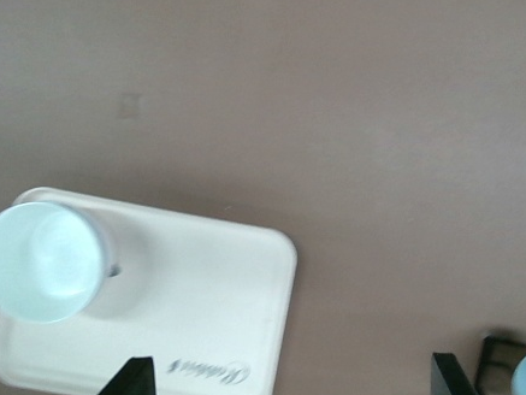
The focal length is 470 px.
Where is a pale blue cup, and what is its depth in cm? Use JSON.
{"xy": [39, 260], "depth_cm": 49.4}
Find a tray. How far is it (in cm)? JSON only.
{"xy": [225, 290], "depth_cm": 51.8}
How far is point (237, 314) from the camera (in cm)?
52.0
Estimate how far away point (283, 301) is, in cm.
52.0
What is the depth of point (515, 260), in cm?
52.8
